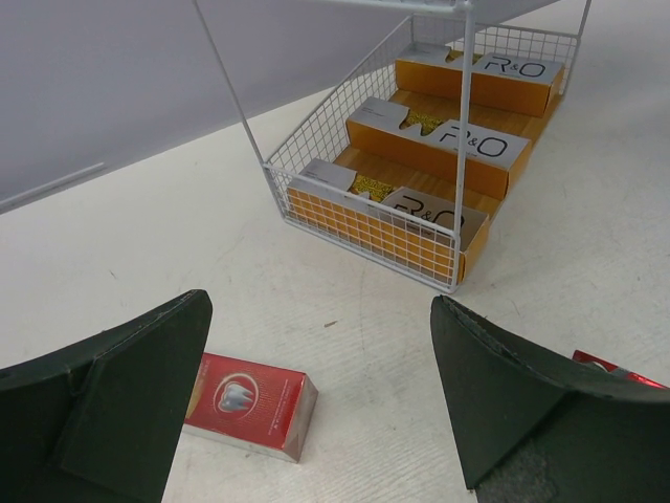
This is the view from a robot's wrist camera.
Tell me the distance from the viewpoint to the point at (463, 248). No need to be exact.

13 inches

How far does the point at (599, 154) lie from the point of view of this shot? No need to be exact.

17 inches

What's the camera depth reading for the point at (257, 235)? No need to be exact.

18 inches

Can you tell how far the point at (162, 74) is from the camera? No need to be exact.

21 inches

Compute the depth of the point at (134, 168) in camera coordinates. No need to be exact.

22 inches

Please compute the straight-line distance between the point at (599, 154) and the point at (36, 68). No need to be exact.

25 inches

